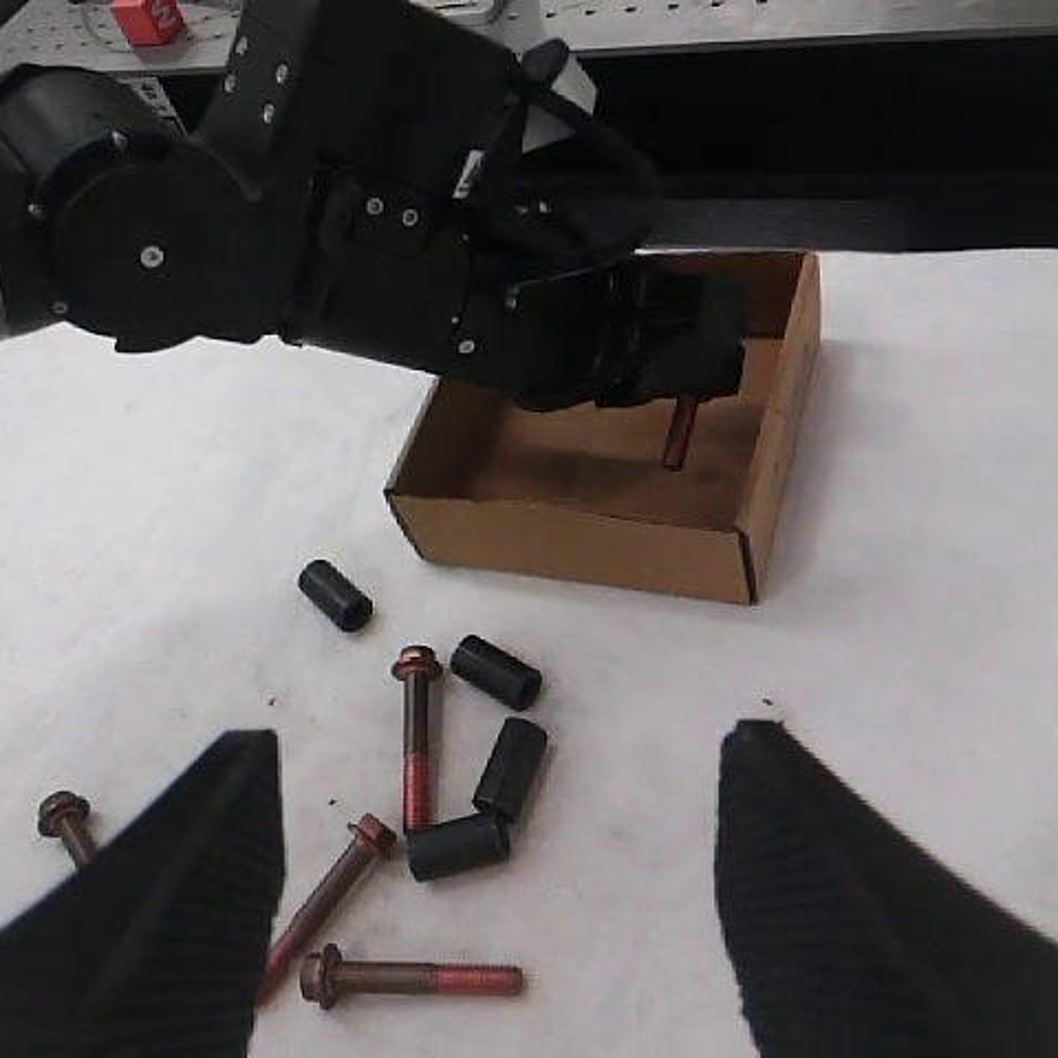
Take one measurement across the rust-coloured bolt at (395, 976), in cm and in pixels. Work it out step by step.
Actual size ≈ 7.4 cm
Edges: (300, 976), (523, 976)
Apparent size = 523 − 300 = 223 px
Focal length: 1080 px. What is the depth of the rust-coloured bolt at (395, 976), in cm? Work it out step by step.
Distance = focal length × actual size ÷ apparent size = 1080 × 7.4 ÷ 223 = 35.8 cm
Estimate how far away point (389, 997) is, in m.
0.358
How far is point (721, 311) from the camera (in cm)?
40.0
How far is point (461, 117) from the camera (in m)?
0.319
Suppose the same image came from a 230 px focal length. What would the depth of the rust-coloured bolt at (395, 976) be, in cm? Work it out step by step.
Distance = focal length × actual size ÷ apparent size = 230 × 7.4 ÷ 223 = 7.6 cm
